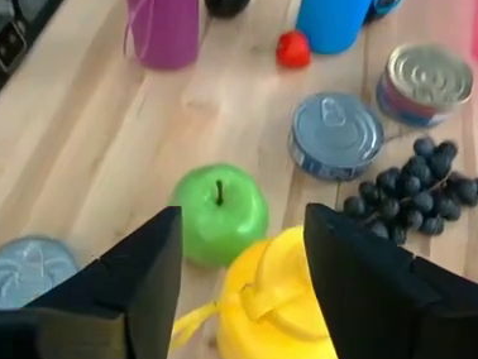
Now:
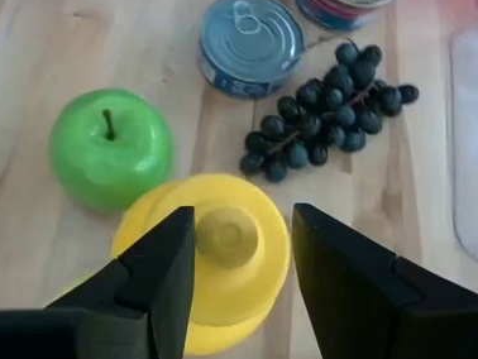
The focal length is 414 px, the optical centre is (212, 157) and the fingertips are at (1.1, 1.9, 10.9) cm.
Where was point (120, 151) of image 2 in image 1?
[227, 214]
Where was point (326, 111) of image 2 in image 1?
[405, 197]
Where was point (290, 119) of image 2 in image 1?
[371, 201]
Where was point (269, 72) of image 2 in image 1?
[353, 159]
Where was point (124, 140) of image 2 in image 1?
[230, 206]
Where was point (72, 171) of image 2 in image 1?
[187, 227]
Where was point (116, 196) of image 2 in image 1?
[220, 252]
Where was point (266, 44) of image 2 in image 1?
[349, 136]
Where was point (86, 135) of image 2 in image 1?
[200, 199]
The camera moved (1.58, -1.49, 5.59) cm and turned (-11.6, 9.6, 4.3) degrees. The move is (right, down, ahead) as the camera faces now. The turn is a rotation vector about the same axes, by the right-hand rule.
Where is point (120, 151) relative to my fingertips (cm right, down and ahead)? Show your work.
In image 1: (227, 214)
Lens distortion: small
Corrected for the turn = (227, 214) rotated by (11.6, -9.6, -4.3) degrees = (158, 131)
Shift in x = 158 - 120 = 38 px
Pixels from centre = 158 - 212 = -54 px
Depth = (focal length * move right - pixels from centre * move ahead) / shift = (414 * 1.58 - (-54) * 5.59) / 38 = (654.12 - (-301.86)) / 38 = 955.98 / 38 = 25.2 cm
Right of the camera = (x - centre x) * depth / focal length = (120 - 212) * 25.2 / 414 = -5.6 cm
Down from the camera = (y - centre y) * depth / focal length = (151 - 157) * 25.2 / 414 = -0.4 cm
From the fingertips = (right, down, depth) - fingertips = (-5.6, -0.4, 25.2) - (1.1, 1.9, 10.9) = (-6.7, -2.3, 14.3) cm
Between the fingers? no
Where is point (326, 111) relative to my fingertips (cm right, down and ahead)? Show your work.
In image 1: (405, 197)
Lens distortion: small
Corrected for the turn = (405, 197) rotated by (11.6, -9.6, -4.3) degrees = (326, 102)
Shift in y = 102 - 111 = -9 px, too small to triangulate
Depth ~ 31.5 cm
Right of the camera = (x - centre x) * depth / focal length = (326 - 212) * 31.5 / 414 = 8.7 cm
Down from the camera = (y - centre y) * depth / focal length = (111 - 157) * 31.5 / 414 = -3.5 cm
From the fingertips = (right, down, depth) - fingertips = (8.7, -3.5, 31.5) - (1.1, 1.9, 10.9) = (7.6, -5.4, 20.6) cm
Between the fingers? no
